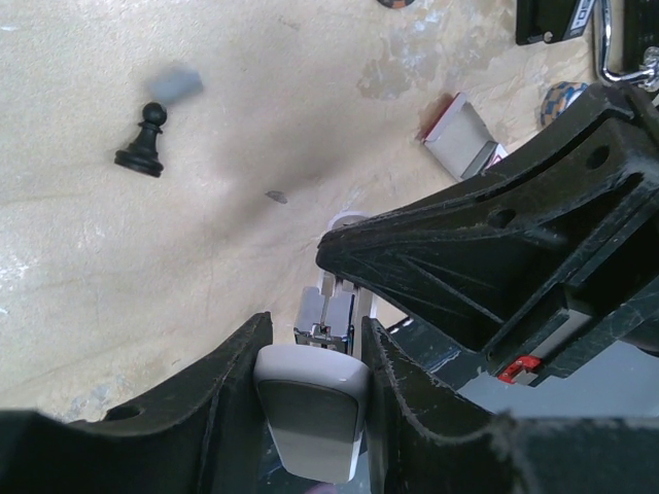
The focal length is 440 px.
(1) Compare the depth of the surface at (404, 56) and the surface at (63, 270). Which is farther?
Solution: surface at (404, 56)
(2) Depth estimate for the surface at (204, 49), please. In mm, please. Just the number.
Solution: 210
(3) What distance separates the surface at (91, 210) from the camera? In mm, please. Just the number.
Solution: 213
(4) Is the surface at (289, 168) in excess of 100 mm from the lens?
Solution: yes
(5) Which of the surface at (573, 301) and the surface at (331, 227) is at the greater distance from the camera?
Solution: surface at (331, 227)
